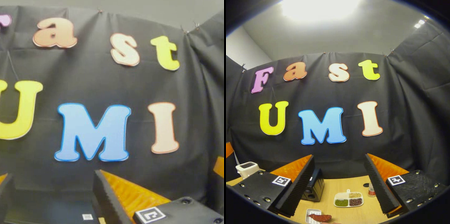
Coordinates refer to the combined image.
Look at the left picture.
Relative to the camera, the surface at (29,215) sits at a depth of 39.6 centimeters.
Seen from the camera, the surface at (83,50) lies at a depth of 90.0 centimeters.
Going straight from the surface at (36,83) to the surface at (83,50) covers 35.4 centimeters.
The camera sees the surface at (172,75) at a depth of 107.6 centimeters.
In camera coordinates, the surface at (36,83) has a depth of 76.3 centimeters.
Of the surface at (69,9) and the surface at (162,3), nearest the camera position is the surface at (69,9).
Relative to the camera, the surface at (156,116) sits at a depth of 93.9 centimeters.
